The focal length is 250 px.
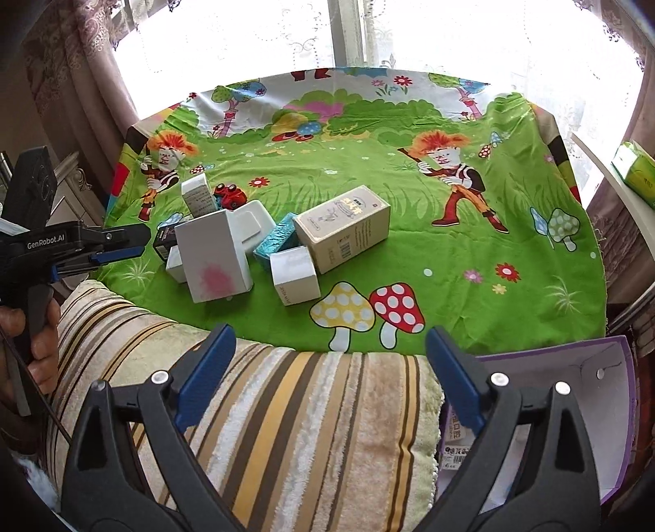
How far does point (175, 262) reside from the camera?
0.269 metres

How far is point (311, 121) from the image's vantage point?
51.9cm

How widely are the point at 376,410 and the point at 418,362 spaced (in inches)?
2.80

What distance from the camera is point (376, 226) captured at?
276 millimetres

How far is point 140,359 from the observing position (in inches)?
6.03

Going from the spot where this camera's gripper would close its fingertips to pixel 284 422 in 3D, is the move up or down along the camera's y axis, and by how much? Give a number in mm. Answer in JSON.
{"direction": "down", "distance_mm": 64}

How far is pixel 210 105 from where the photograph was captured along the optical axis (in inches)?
21.29

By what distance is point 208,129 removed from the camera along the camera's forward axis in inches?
20.87

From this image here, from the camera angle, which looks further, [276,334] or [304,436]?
[276,334]

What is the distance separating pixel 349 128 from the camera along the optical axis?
496mm

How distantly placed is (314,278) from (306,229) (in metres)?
0.052

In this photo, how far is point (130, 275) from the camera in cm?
29.9

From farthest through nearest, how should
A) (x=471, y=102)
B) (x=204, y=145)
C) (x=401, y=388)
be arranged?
(x=204, y=145) → (x=471, y=102) → (x=401, y=388)

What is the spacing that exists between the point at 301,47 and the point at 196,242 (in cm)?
60.6

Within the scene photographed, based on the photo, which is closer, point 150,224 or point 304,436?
point 304,436

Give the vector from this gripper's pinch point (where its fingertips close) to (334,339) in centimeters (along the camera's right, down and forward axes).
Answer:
(0.2, 4.4, 10.2)

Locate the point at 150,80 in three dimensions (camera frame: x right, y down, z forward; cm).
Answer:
(-57.1, -54.6, 48.9)

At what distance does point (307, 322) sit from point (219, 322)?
100 mm

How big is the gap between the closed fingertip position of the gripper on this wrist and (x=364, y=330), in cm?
11.5

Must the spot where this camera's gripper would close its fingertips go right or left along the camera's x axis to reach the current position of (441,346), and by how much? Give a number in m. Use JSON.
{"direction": "right", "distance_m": 0.045}

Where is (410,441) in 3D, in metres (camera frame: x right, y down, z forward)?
(0.052, 0.122, 0.125)

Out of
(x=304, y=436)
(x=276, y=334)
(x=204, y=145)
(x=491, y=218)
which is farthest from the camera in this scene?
(x=204, y=145)

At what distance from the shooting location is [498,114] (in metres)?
0.351

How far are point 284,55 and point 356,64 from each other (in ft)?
0.645

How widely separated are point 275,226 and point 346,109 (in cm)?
37.7

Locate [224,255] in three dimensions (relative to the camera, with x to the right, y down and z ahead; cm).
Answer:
(-11.0, 0.1, 24.3)

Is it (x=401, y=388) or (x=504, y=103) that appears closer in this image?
(x=401, y=388)
